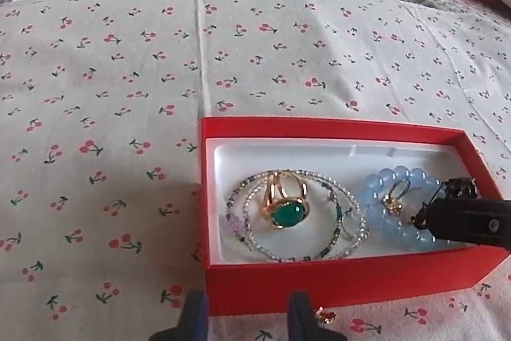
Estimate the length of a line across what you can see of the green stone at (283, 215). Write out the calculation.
Actual size ≈ 1.7 cm
Edge pixels: (271, 222), (304, 205)
Apparent size = sqrt((304 - 271)^2 + (222 - 205)^2) = 37 px
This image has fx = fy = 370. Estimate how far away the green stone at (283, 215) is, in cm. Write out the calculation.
Depth = focal length * actual size / apparent size = 370 * 1.7 / 37 = 17.0 cm
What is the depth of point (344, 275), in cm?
16.0
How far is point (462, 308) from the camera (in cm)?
19.3
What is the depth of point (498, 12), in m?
0.583
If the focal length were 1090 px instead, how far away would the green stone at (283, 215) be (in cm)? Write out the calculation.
Depth = focal length * actual size / apparent size = 1090 * 1.7 / 37 = 50.1 cm
